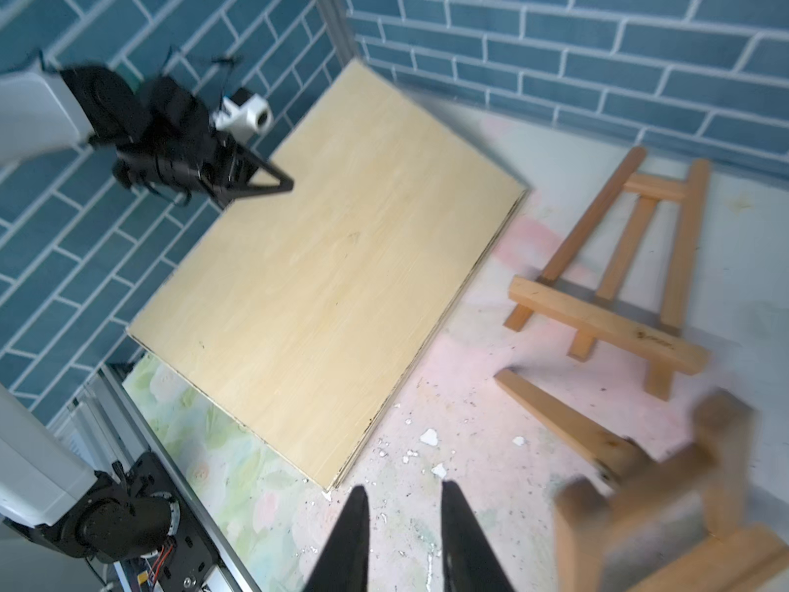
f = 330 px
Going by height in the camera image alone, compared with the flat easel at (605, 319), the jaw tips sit lower.
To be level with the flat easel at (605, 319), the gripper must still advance 10 inches.
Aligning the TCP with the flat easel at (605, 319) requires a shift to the right.
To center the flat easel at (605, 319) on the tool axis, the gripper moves 9 inches right and 3 inches down.
